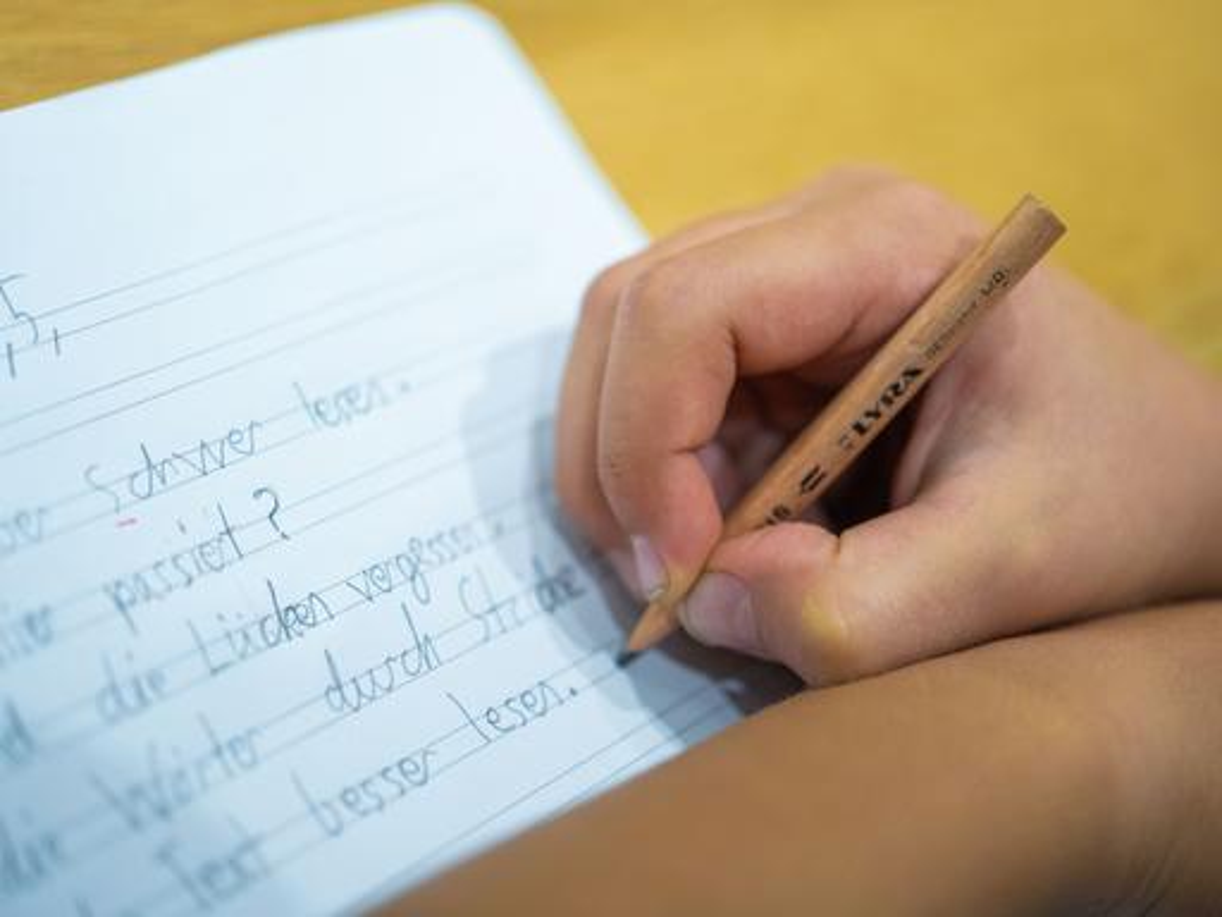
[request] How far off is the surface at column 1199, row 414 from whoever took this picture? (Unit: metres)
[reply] 0.258 metres from the camera.
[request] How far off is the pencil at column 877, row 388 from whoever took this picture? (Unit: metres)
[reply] 0.233 metres from the camera.
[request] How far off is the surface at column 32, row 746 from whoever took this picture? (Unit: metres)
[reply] 0.209 metres from the camera.
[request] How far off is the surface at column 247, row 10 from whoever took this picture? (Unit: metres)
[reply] 0.299 metres from the camera.
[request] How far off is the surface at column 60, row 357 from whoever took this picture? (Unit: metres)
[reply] 0.233 metres from the camera.
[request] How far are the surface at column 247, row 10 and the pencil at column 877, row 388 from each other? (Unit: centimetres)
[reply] The distance is about 16.6 centimetres.
